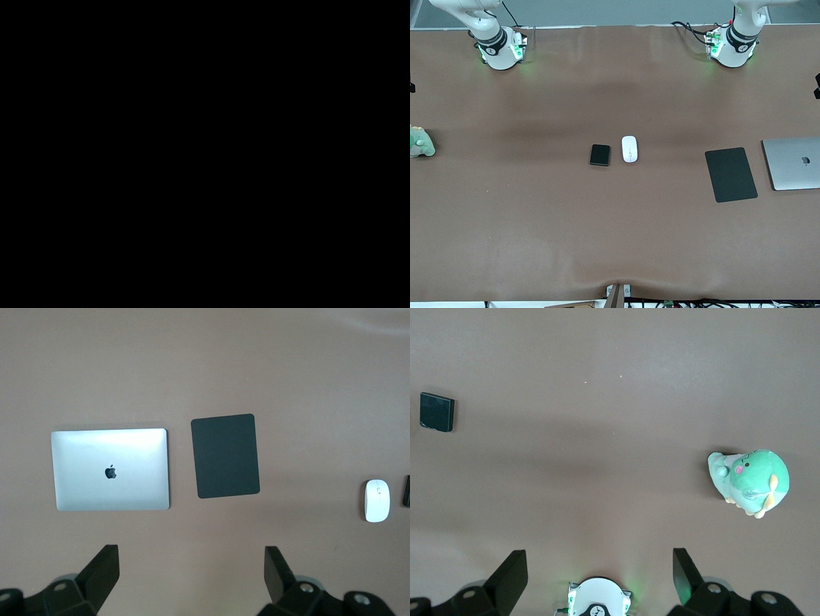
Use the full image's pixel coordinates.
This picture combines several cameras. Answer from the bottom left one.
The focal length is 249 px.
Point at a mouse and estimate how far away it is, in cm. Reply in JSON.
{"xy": [377, 500], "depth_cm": 62.9}
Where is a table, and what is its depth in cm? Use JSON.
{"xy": [191, 565], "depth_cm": 67.6}
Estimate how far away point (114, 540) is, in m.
0.673
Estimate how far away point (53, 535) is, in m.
0.674
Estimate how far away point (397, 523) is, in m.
0.660
